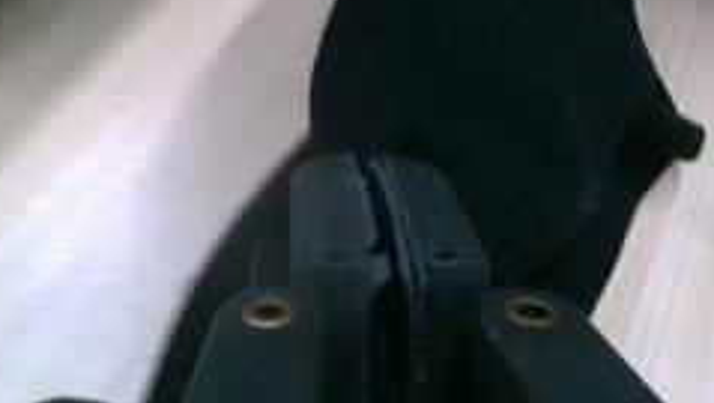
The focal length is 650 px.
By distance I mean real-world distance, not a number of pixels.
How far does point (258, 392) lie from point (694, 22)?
24.2 centimetres

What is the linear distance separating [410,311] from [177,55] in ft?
0.36

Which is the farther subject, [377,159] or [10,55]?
[10,55]

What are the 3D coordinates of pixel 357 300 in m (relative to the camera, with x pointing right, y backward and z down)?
(0.000, -0.079, 0.012)

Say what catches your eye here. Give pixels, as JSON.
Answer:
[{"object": "black cloth", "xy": [503, 34]}]

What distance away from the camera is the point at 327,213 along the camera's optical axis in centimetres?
9.0

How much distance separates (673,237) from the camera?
187 millimetres

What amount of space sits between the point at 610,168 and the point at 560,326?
124 mm

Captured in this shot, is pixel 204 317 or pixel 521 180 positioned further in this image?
pixel 521 180

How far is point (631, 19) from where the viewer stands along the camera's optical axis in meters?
0.23

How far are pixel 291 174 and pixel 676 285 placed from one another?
106mm

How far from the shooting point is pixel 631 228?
0.599 ft

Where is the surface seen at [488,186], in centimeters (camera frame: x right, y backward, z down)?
(2.9, -15.0, -0.4)

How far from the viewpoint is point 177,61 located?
15.9 centimetres

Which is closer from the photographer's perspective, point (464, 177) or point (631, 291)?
point (464, 177)

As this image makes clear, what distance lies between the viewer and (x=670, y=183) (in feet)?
0.65

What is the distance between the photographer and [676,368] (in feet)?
0.54

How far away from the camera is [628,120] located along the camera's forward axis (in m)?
0.19
